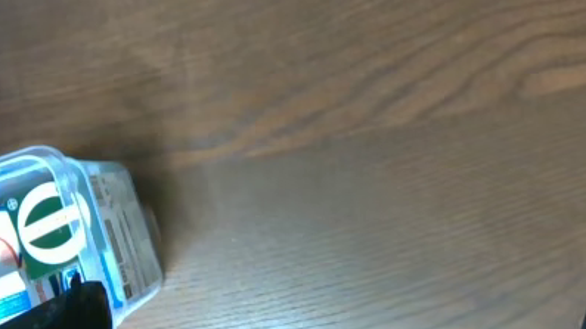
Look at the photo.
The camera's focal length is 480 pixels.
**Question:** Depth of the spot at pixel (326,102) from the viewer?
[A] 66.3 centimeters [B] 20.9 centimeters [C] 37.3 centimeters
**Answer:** [C] 37.3 centimeters

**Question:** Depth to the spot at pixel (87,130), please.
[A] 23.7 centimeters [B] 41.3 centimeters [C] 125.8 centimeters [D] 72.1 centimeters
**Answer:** [B] 41.3 centimeters

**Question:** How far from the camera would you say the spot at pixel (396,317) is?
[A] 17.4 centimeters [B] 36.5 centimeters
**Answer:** [B] 36.5 centimeters

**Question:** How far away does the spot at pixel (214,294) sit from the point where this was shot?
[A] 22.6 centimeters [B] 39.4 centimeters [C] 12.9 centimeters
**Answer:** [B] 39.4 centimeters

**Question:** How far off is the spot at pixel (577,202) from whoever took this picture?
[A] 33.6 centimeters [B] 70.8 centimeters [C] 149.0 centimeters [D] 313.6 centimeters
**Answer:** [A] 33.6 centimeters

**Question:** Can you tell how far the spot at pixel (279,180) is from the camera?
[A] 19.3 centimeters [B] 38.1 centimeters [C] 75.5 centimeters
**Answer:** [B] 38.1 centimeters

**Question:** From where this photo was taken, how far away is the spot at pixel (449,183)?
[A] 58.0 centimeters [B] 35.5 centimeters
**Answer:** [B] 35.5 centimeters

